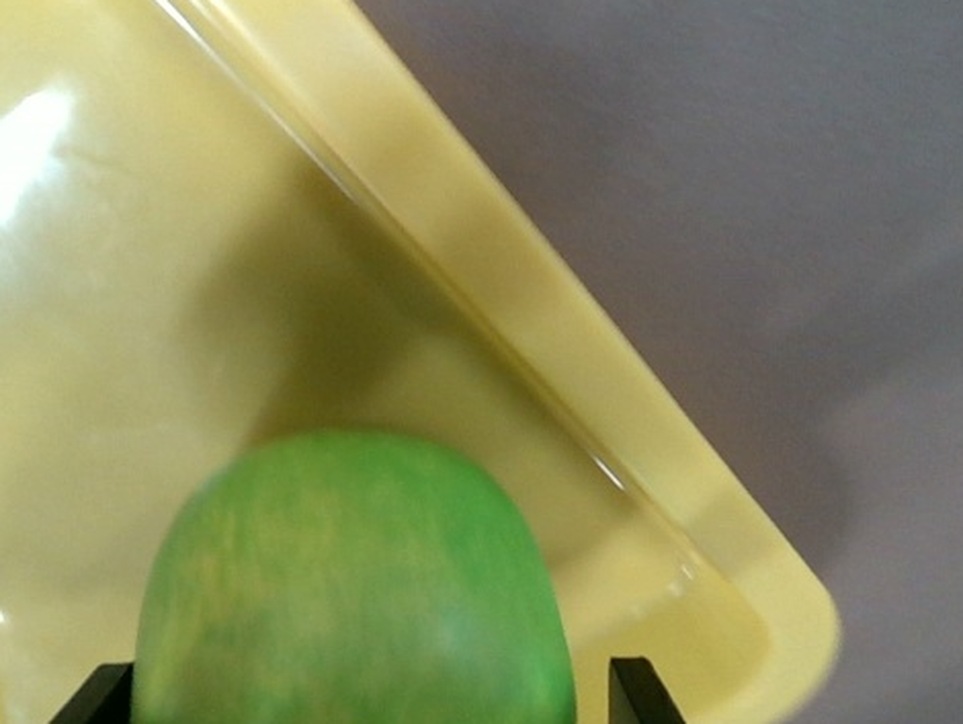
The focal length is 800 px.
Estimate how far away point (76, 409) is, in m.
0.162
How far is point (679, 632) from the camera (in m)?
0.200
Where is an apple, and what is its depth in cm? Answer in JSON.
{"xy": [353, 653], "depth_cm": 11.6}
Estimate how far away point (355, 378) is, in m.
0.160
